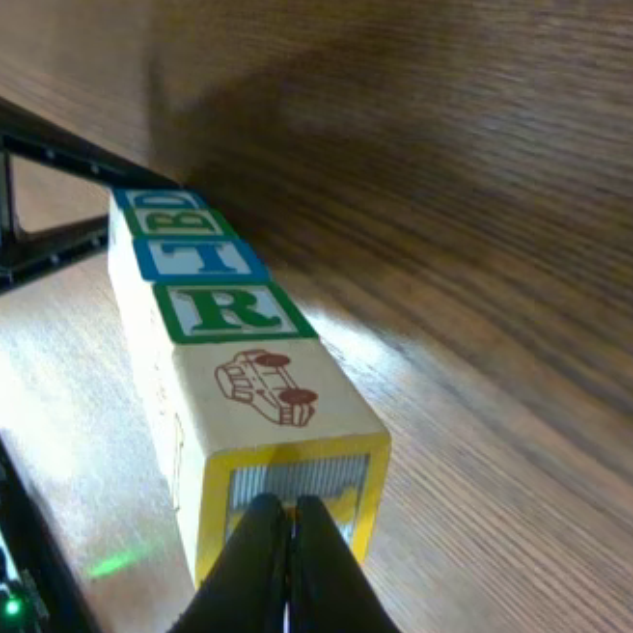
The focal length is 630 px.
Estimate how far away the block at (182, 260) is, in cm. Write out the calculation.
Actual size ≈ 3.0 cm
Opposite edges: (137, 260), (259, 260)
Apparent size = 259 − 137 = 122 px
Distance from the camera = focal length × actual size ÷ apparent size = 630 × 3.0 ÷ 122 = 15.5 cm
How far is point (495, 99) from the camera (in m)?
0.13
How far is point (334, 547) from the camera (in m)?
0.07
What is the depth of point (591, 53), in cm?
11.0
